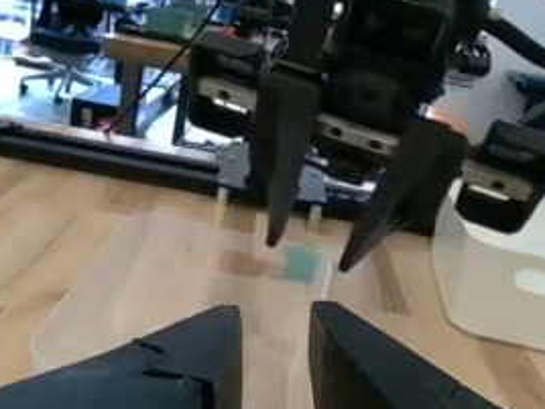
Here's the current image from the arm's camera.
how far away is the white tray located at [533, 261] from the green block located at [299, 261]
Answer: 19.5 cm
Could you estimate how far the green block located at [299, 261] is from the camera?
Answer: 60.9 cm
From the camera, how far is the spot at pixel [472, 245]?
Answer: 53.6 cm
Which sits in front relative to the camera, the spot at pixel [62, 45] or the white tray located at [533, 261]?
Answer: The white tray located at [533, 261]
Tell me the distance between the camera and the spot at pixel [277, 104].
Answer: 30.9 cm
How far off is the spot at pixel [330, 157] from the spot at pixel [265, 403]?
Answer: 16.5 cm
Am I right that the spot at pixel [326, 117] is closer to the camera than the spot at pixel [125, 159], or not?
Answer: Yes
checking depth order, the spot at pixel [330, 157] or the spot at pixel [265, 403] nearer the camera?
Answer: The spot at pixel [330, 157]
